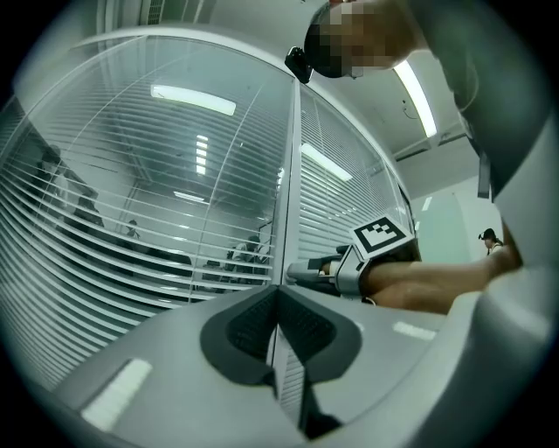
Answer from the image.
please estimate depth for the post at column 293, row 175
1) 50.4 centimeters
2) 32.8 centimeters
2
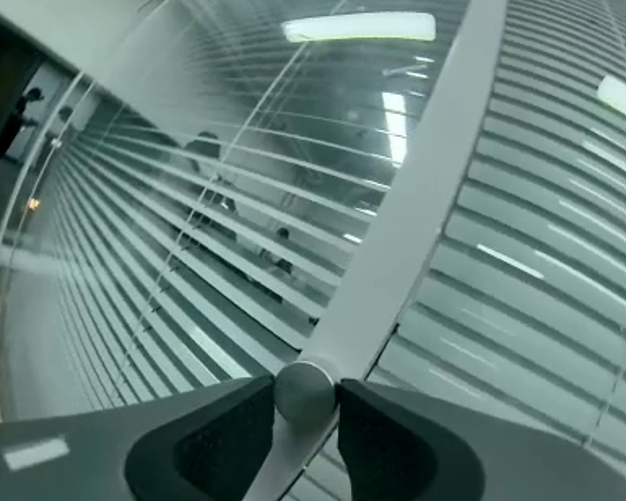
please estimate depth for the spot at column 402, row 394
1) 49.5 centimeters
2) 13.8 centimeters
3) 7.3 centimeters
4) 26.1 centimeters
3
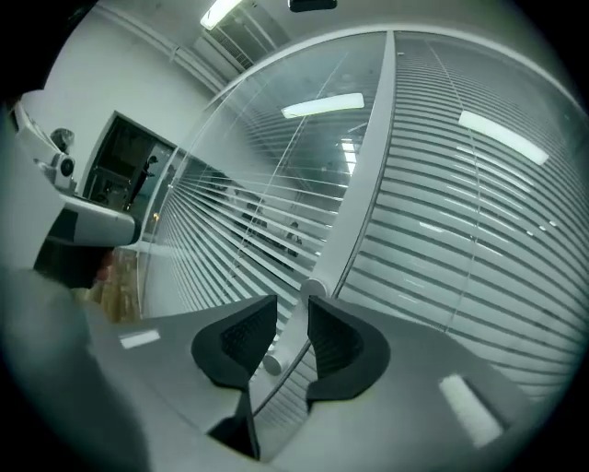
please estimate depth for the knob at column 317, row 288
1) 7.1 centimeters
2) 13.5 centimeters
2
